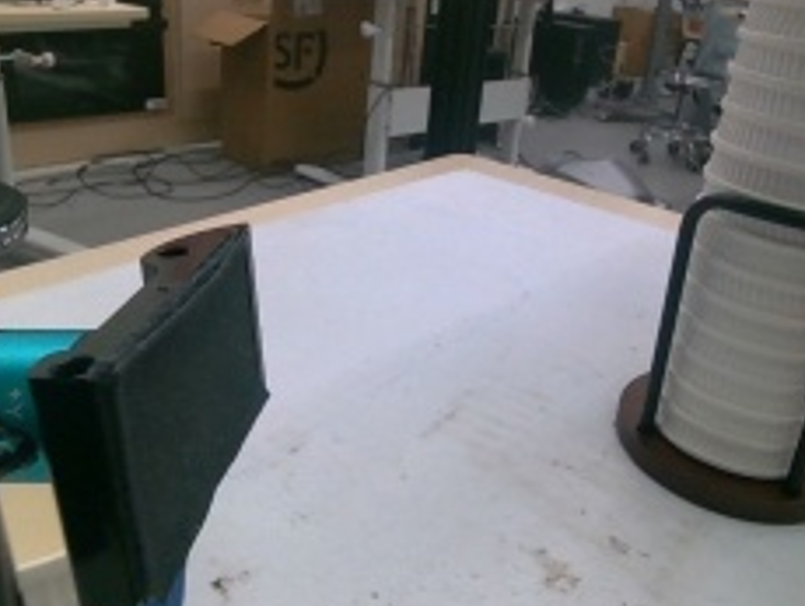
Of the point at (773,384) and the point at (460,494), the point at (460,494) is lower.
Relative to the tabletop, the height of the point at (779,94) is 6.6 in.
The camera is 8.0 in above the tabletop.
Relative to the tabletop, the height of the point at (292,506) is 0.0 in.
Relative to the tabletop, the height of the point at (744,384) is 2.2 in.
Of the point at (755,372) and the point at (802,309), the point at (755,372) is lower.
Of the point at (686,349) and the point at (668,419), the point at (686,349) is higher.
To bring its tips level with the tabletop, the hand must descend 6.1 in.
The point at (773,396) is 2.1 in above the tabletop.
